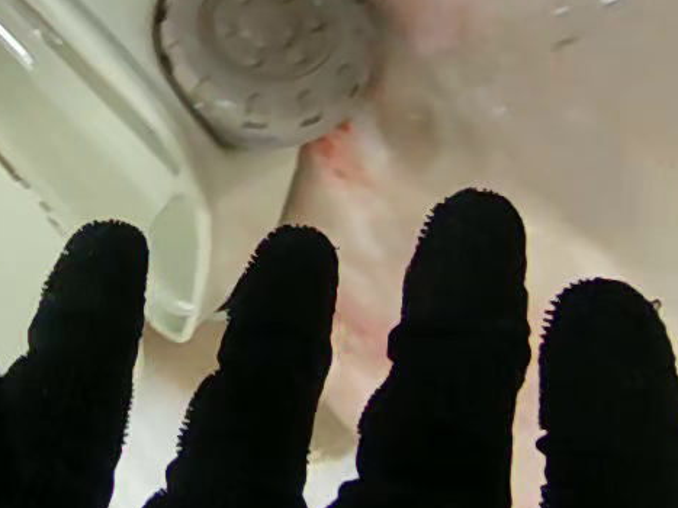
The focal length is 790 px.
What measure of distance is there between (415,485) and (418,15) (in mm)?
134

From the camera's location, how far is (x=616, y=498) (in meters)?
0.112

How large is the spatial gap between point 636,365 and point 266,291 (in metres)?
0.053

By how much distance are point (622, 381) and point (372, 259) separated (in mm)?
196

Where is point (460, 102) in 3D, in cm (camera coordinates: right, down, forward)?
(3.0, -4.0, 22.3)

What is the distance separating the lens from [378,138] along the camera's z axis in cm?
26.1

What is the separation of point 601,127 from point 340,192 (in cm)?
11.4

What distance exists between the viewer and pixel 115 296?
12.8 centimetres

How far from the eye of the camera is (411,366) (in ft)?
0.395

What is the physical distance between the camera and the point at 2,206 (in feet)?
1.568

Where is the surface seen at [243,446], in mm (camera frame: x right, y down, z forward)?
(-14, 28, 117)

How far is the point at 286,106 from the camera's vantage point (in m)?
0.199

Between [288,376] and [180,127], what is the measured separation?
91 mm

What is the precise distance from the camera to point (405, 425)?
116mm

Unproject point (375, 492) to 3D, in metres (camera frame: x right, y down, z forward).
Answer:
(0.004, 0.031, 0.111)

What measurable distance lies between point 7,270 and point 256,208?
29.6 centimetres

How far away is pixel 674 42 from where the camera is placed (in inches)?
6.79

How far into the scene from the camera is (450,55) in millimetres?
213
